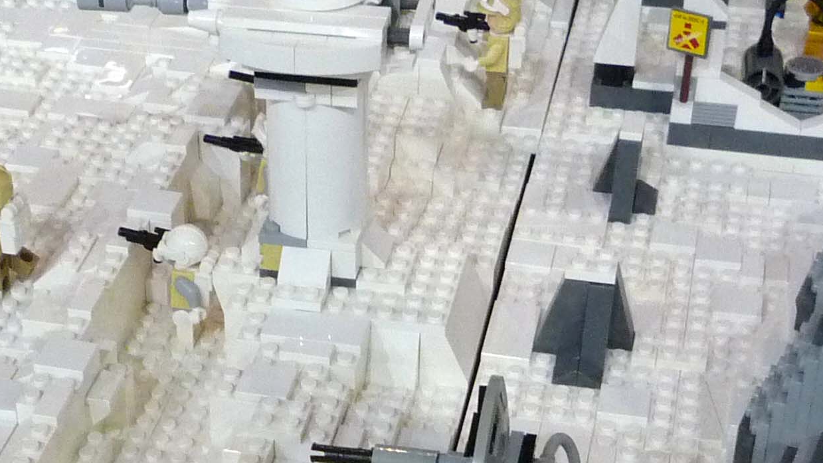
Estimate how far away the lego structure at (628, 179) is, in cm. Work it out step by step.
Edge pixels: (623, 136), (623, 223)
Real size ≈ 3.3 cm
Size in pixels = 223 − 136 = 87 px
Focal length ≈ 1750 px
Depth = focal length × real size / size in pixels = 1750 × 3.3 / 87 = 66.4 cm
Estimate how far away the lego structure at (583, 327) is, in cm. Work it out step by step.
Edge pixels: (583, 280), (584, 387)
Real size ≈ 3.5 cm
Size in pixels = √((584 − 583)² + (387 − 280)²) = 107 px
Depth = focal length × real size / size in pixels = 1750 × 3.5 / 107 = 57.2 cm
